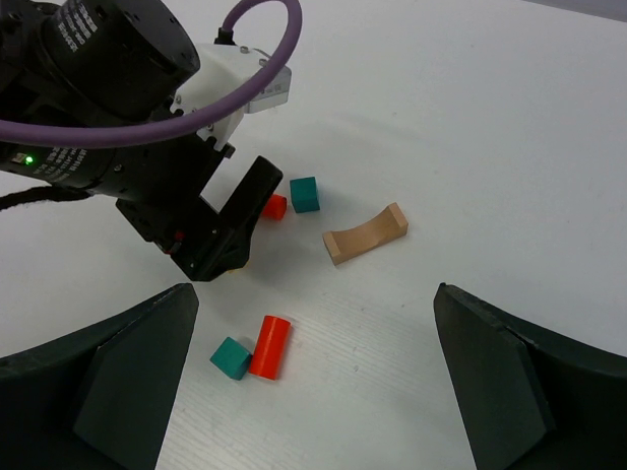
- How far back from the lens is the spot at pixel column 19, row 425, in cm? Return JSON.
- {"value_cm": 6.3}
- camera to the spot at pixel column 202, row 351 distance pls
(Unit: cm) Return JSON.
- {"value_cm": 35.7}
- Which is nearest the camera out of the spot at pixel column 472, row 405 and the spot at pixel column 276, row 407? Return JSON.
- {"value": "spot at pixel column 472, row 405"}
- The spot at pixel column 427, row 77 vs the spot at pixel column 598, row 409: how much deeper into the scene is the first, in cm? Return JSON.
- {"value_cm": 38.8}
- Please report the distance between the lens and the spot at pixel column 428, row 16. (Unit: cm) Return JSON.
- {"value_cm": 48.9}
- What distance is there between the spot at pixel column 202, row 351 and the spot at pixel column 428, row 16, in cm? Return JSON.
- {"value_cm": 46.3}
- Estimate the true distance between the spot at pixel column 19, row 425 and the spot at pixel column 427, row 77. (Unit: cm) Return JSON.
- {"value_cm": 47.3}
